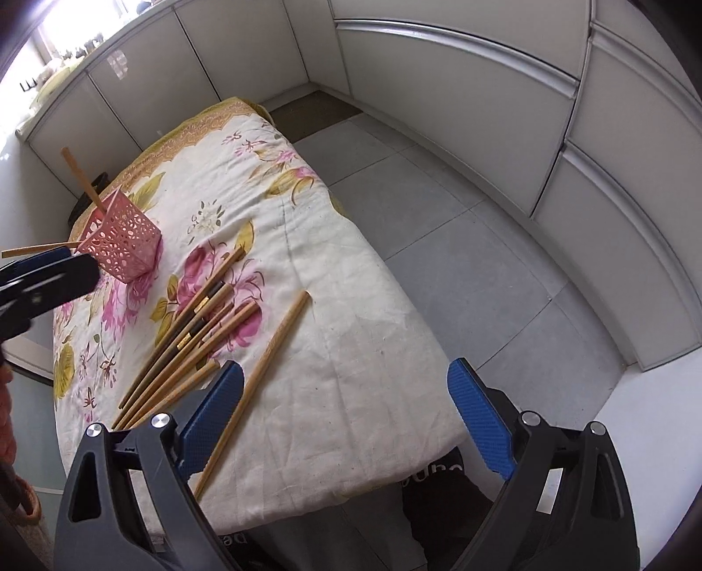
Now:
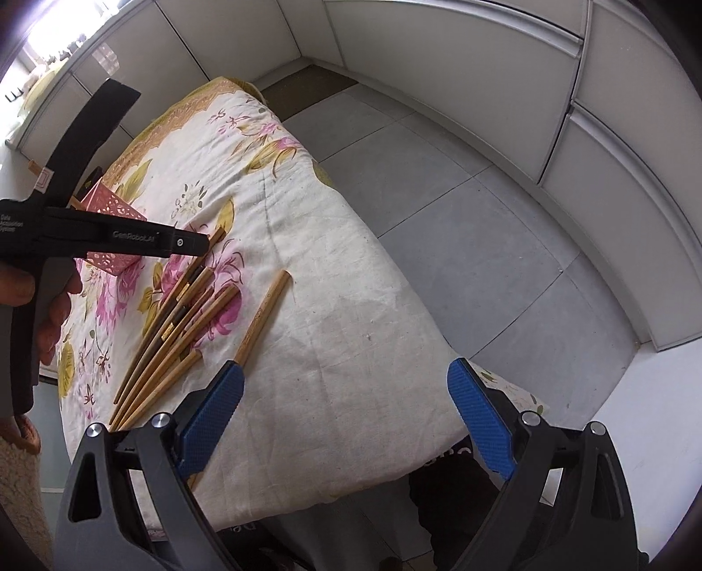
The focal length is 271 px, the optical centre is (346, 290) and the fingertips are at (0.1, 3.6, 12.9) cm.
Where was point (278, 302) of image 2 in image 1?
[298, 320]
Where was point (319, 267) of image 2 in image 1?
[337, 289]
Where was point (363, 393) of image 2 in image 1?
[375, 400]
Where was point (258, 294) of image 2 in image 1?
[279, 311]
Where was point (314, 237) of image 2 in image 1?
[332, 262]
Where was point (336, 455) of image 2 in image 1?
[350, 456]
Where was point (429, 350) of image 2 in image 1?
[434, 364]
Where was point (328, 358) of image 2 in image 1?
[345, 369]
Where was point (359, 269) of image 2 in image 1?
[374, 293]
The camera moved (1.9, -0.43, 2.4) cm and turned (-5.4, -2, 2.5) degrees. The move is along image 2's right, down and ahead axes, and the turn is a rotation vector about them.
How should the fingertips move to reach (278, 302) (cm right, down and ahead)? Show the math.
Match in image 1: (298, 320)
Lens distortion: small
Corrected for the turn = (298, 320) rotated by (5.4, 2, -2.5) degrees = (309, 296)
Shift in x = 309 - 278 = 31 px
Pixels from centre = 309 - 346 = -37 px
Depth = (focal length * move right - pixels from centre * move ahead) / shift = (271 * 1.9 - (-37) * 2.4) / 31 = (514.9 - (-88.8)) / 31 = 603.7 / 31 = 19.5 cm
Right of the camera = (x - centre x) * depth / focal length = (278 - 346) * 19.5 / 271 = -4.9 cm
Down from the camera = (y - centre y) * depth / focal length = (302 - 290) * 19.5 / 271 = 0.9 cm
Offset = (right, down, depth) - fingertips = (-4.9, 0.9, 19.5) - (0.1, 3.6, 12.9) = (-5.0, -2.7, 6.6) cm
Would closing now pinch that exact spot? no
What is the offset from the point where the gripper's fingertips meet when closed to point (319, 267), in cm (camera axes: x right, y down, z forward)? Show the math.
Match in image 1: (337, 289)
Lens distortion: small
Corrected for the turn = (337, 289) rotated by (5.4, 2, -2.5) degrees = (346, 264)
Shift in x = 346 - 319 = 27 px
Pixels from centre = 346 - 346 = 0 px
Depth = (focal length * move right - pixels from centre * move ahead) / shift = (271 * 1.9 - 0 * 2.4) / 27 = (514.9 - 0) / 27 = 514.9 / 27 = 19.1 cm
Right of the camera = (x - centre x) * depth / focal length = (319 - 346) * 19.1 / 271 = -1.9 cm
Down from the camera = (y - centre y) * depth / focal length = (267 - 290) * 19.1 / 271 = -1.6 cm
Offset = (right, down, depth) - fingertips = (-1.9, -1.6, 19.1) - (0.1, 3.6, 12.9) = (-2.0, -5.2, 6.2) cm
Would closing now pinch that exact spot? no
